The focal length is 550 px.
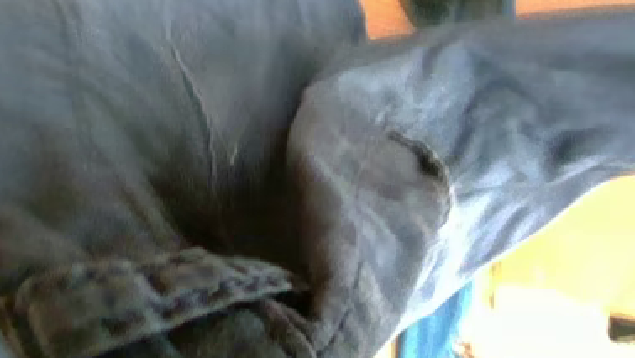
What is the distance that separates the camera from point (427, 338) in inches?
23.40

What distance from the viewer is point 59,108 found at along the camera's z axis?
0.222 m

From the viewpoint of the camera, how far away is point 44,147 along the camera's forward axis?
218mm

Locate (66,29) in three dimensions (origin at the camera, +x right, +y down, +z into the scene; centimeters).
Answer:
(-10.4, -6.1, 22.3)

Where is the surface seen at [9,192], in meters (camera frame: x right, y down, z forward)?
(-0.121, 0.005, 0.207)

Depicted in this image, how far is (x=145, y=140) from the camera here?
251 mm

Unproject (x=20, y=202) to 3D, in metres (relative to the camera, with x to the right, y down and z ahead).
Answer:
(-0.118, 0.009, 0.209)

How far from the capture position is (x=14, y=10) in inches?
8.13

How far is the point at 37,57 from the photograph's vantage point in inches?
8.47

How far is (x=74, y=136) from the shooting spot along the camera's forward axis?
0.227 m

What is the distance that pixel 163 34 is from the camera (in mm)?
260

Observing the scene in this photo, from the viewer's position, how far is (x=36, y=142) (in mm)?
215
